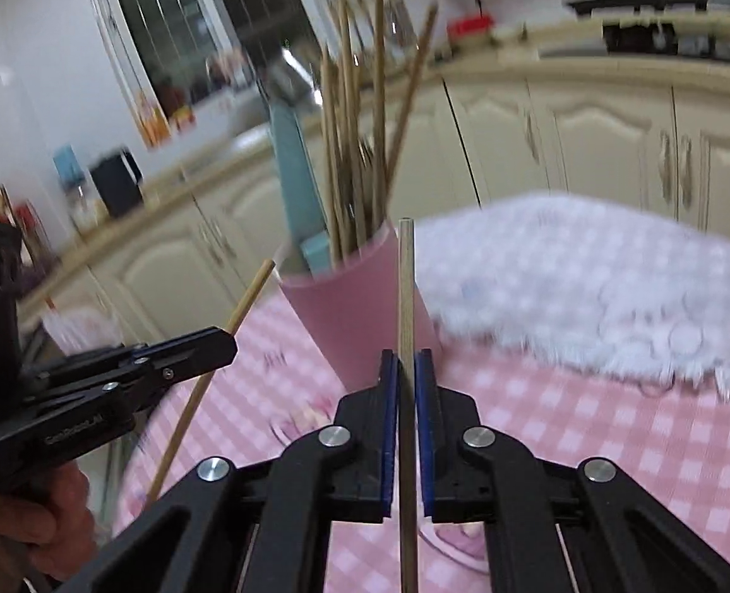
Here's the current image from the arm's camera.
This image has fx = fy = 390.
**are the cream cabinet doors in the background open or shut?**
The cream cabinet doors are shut.

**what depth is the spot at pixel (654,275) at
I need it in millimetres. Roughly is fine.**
236

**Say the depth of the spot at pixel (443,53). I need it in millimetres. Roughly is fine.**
1361

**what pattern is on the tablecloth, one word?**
Checkered

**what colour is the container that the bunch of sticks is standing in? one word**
Pink

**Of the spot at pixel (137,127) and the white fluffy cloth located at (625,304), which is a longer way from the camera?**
spot at pixel (137,127)

